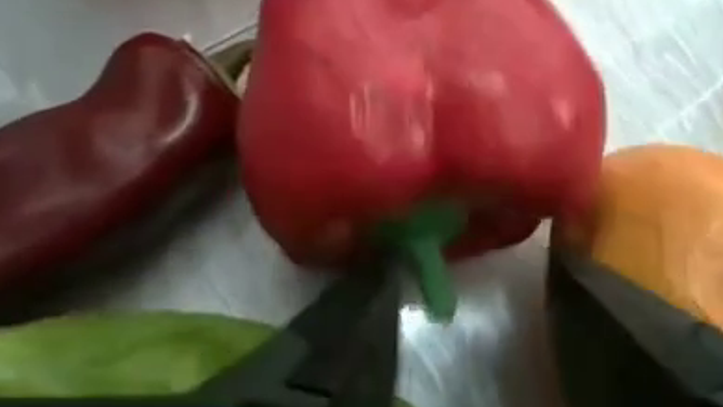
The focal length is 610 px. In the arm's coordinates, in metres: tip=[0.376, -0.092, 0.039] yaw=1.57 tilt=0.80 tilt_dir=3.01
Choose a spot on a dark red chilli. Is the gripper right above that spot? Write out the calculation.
Dark red chilli: pixel (10, 212)
Going straight down, the gripper lands at: (426, 323)
Offset right in the picture ~ -0.085 m
Offset up in the picture ~ 0.011 m
Picture right, in the arm's axes = (cos(yaw), sin(yaw)) = (cos(1.57), sin(1.57)) = (0.001, 1.000)
Picture up, in the arm's axes = (-sin(yaw), cos(yaw)) = (-1.000, 0.001)
Move = offset right * picture right + offset up * picture up = -0.085 * (0.001, 1.000) + 0.011 * (-1.000, 0.001) = (-0.011, -0.085) m
Target = tip + move = (0.376, -0.092) + (-0.011, -0.085) = (0.365, -0.177) m
Distance to move = sqrt((-0.011)**2 + (-0.085)**2) = 0.086 m
Lined up (within 0.02 m)? 0.086 >= 0.02, so no
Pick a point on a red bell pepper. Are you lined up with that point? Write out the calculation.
Red bell pepper: pixel (419, 93)
Going straight down, the gripper lands at: (426, 323)
Offset right in the picture ~ -0.012 m
Offset up in the picture ~ 0.023 m
Picture right, in the arm's axes = (cos(yaw), sin(yaw)) = (cos(1.57), sin(1.57)) = (0.001, 1.000)
Picture up, in the arm's axes = (-sin(yaw), cos(yaw)) = (-1.000, 0.001)
Move = offset right * picture right + offset up * picture up = -0.012 * (0.001, 1.000) + 0.023 * (-1.000, 0.001) = (-0.023, -0.012) m
Target = tip + move = (0.376, -0.092) + (-0.023, -0.012) = (0.353, -0.104) m
Distance to move = sqrt((-0.023)**2 + (-0.012)**2) = 0.026 m
Lined up (within 0.02 m)? 0.026 >= 0.02, so no
